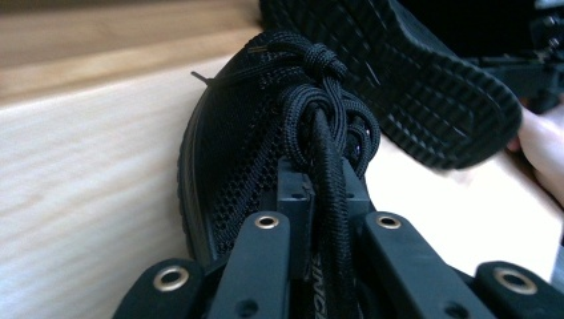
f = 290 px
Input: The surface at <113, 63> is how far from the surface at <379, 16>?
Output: Approximately 21.4 centimeters.
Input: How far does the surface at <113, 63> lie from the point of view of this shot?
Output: Approximately 22.1 centimeters.
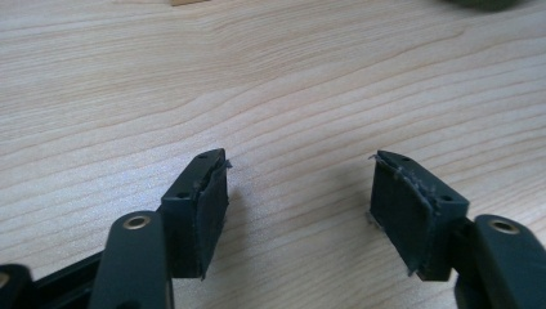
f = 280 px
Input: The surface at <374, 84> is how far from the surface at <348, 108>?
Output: Approximately 2.2 centimeters.
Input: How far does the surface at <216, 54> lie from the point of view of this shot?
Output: Approximately 15.2 centimeters.
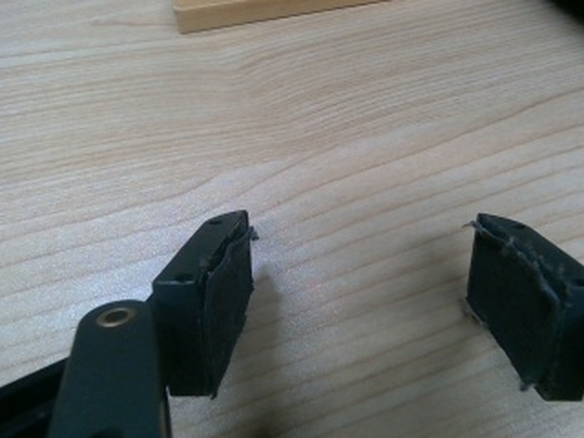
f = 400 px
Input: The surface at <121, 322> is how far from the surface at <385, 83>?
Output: Approximately 12.3 centimeters.
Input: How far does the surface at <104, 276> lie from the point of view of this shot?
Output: Approximately 11.4 centimeters.
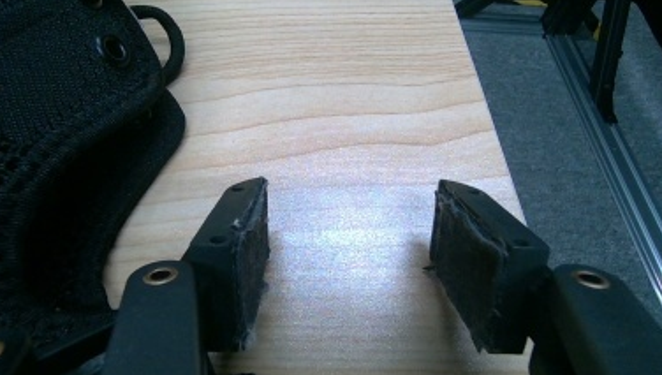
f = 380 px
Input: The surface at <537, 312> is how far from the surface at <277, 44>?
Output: Approximately 13.4 centimeters.
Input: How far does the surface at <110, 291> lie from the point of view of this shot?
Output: Approximately 10.5 centimeters.
